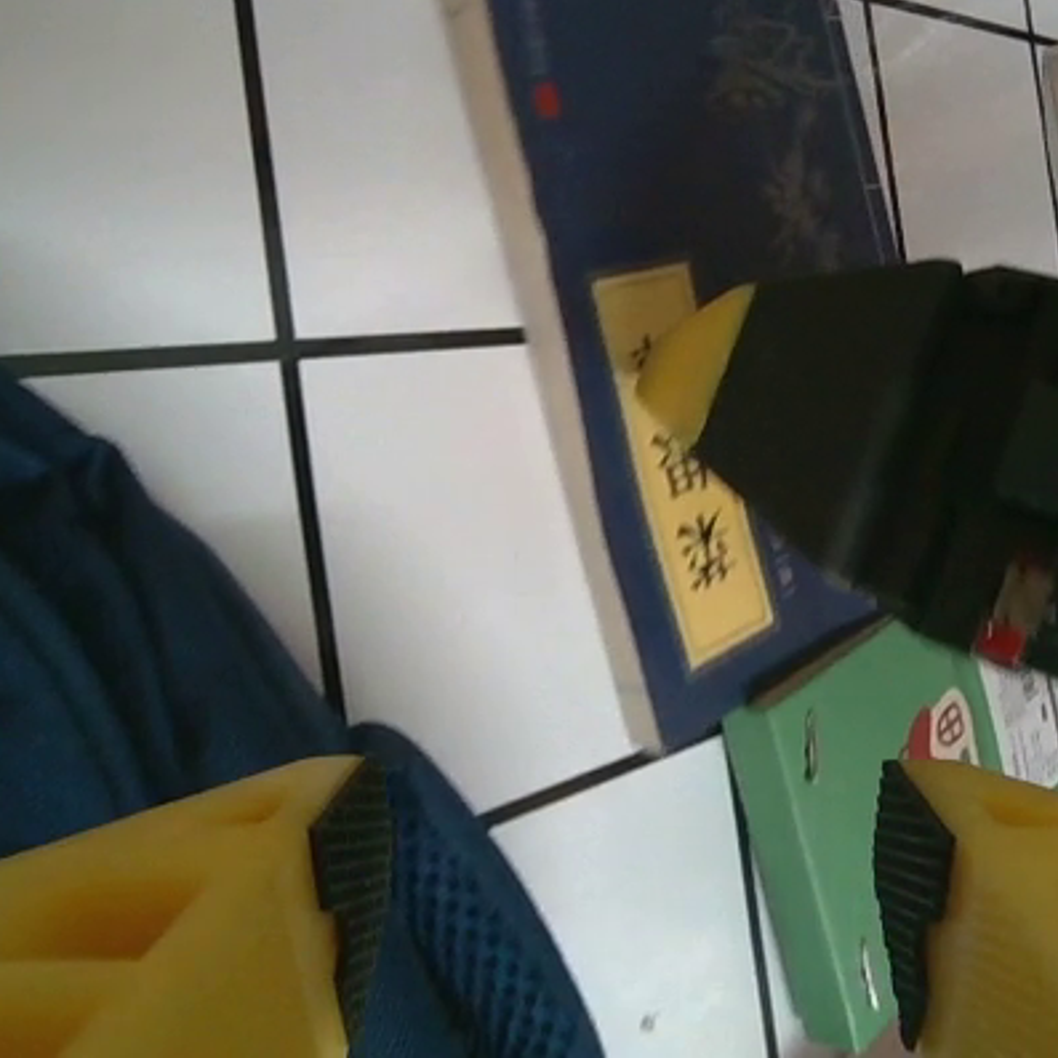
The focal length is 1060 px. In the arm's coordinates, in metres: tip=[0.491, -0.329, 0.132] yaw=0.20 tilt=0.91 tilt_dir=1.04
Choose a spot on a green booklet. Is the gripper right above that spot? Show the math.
Green booklet: pixel (824, 806)
Spot straight below the gripper: (185, 704)
Gap right in the picture ≈ 0.148 m
Gap up in the picture ≈ -0.032 m
Picture right, in the arm's axes = (cos(yaw), sin(yaw)) = (cos(0.20), sin(0.20)) = (0.980, 0.199)
Picture up, in the arm's axes = (-sin(yaw), cos(yaw)) = (-0.199, 0.980)
Move = gap right × picture right + gap up × picture up = 0.148 × (0.980, 0.199) + (-0.032) × (-0.199, 0.980) = (0.151, -0.002) m
New position = tip + move = (0.491, -0.329) + (0.151, -0.002) = (0.642, -0.331) m
Distance to move = √(0.151² + (-0.002)²) = 0.151 m
Lined up (within 0.02 m)? 0.151 ≥ 0.02, so no
